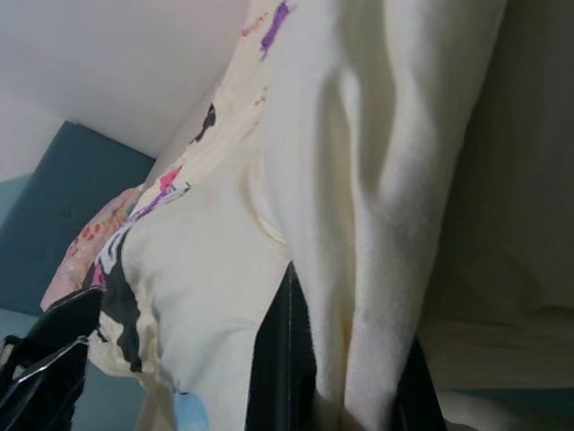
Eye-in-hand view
Q1. Straight-line distance, the spot at (269, 242) to the spot at (385, 317), in centimeters? Leave out the unit.
A1. 6.2

Q2. Straight-line distance, the spot at (412, 191) to the spot at (355, 69), in centimeters? Leave out the unit.
A2. 2.7

Q3. Straight-line distance, the spot at (213, 129) to the spot at (392, 130), in centimeters? Leave out the unit.
A3. 53.8

Q4. I'd like the distance from the camera to the spot at (217, 283). I need it in centimeters. Leave out the unit.
A4. 14.2

Q5. Tell me which of the spot at (412, 191) and the spot at (213, 129) sits nearer to the lens.
A5. spot at (412, 191)

